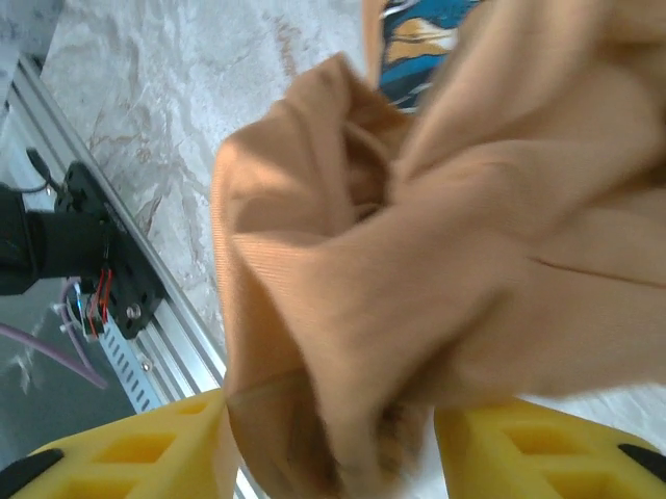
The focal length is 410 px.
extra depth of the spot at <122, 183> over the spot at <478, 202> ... 12.4 inches
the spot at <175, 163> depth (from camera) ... 13.6 inches
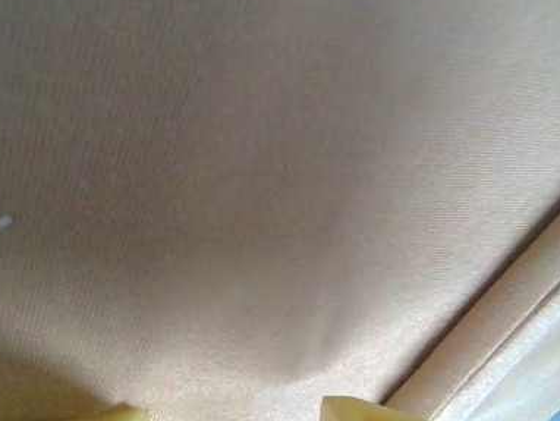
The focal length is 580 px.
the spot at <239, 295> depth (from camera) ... 3.3 inches
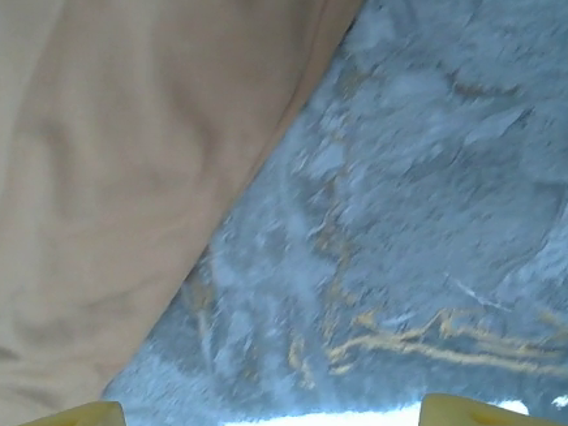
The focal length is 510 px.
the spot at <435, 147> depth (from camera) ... 5.2 inches
